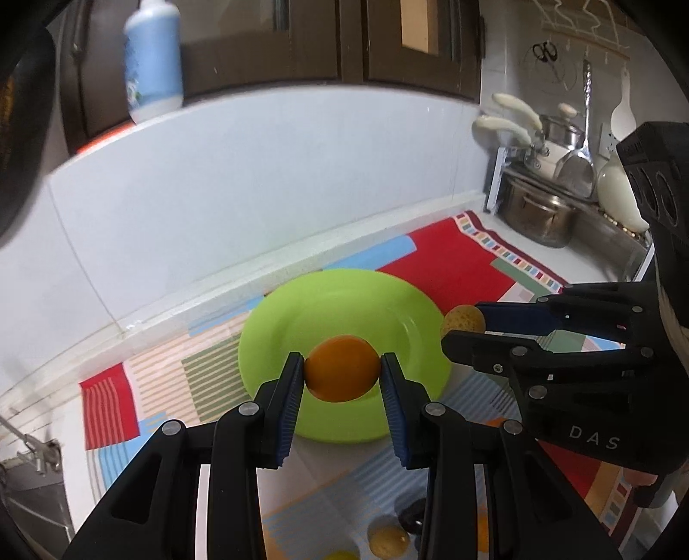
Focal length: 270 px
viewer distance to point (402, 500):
15.6cm
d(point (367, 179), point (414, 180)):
9.9cm
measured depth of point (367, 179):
33.3cm
